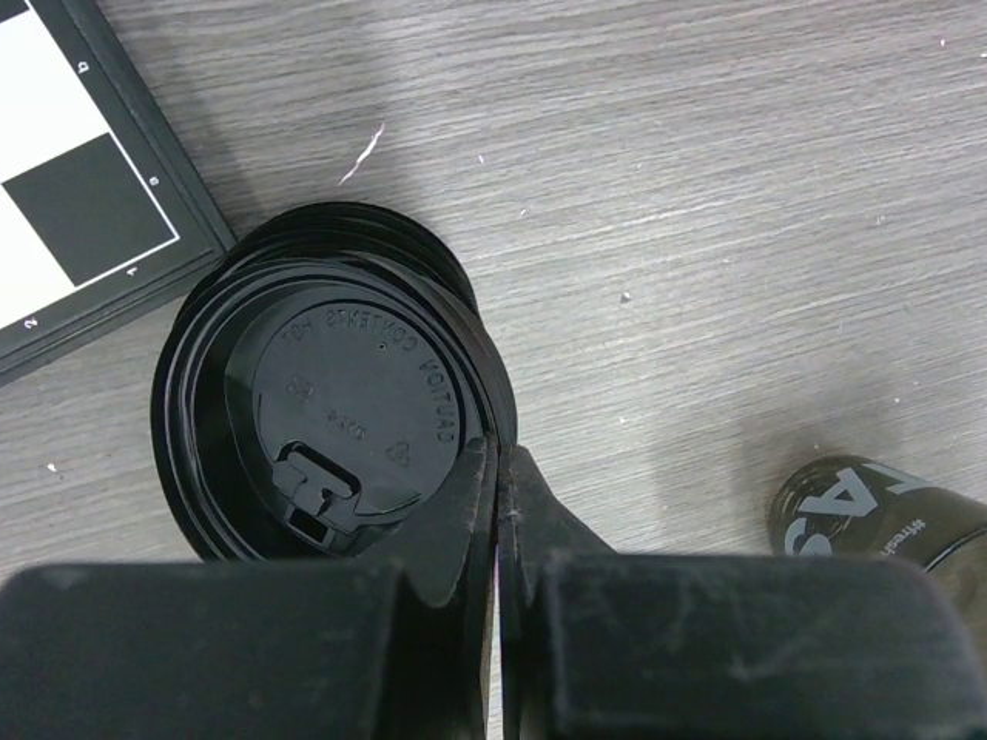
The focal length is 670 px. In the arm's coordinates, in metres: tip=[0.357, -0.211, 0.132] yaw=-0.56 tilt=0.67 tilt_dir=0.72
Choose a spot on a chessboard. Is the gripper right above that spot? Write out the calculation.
Chessboard: at (36, 216)
Going straight down, the gripper lands at: (469, 413)
Offset right in the image ≈ -0.122 m
Offset up in the image ≈ 0.052 m
Image right, in the arm's axes = (cos(yaw), sin(yaw)) = (cos(-0.56), sin(-0.56)) = (0.847, -0.531)
Image up, in the arm's axes = (-sin(yaw), cos(yaw)) = (0.531, 0.847)
Move = offset right × image right + offset up × image up = -0.122 × (0.847, -0.531) + 0.052 × (0.531, 0.847) = (-0.076, 0.109) m
New position = tip + move = (0.357, -0.211) + (-0.076, 0.109) = (0.281, -0.102) m
Length of the move = √((-0.076)² + 0.109²) = 0.133 m
Lined up (within 0.02 m)? 0.133 ≥ 0.02, so no
